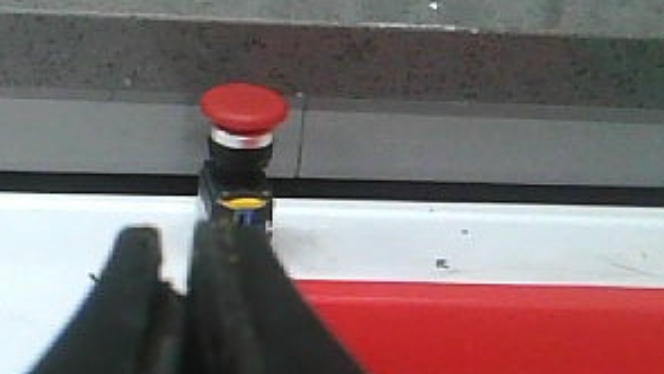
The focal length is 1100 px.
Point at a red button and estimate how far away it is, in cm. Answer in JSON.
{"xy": [241, 109], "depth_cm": 47.7}
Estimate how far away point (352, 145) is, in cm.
56.4
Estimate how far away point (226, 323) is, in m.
0.096
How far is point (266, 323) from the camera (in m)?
0.095
